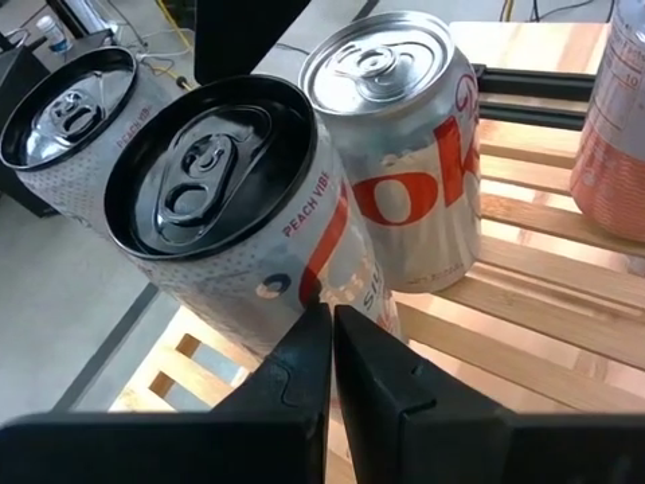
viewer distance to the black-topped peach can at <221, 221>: 98 millimetres
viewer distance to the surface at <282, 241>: 100 millimetres
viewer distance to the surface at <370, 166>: 148 millimetres
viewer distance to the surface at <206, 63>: 109 millimetres
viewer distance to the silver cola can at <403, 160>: 146 millimetres
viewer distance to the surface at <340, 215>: 112 millimetres
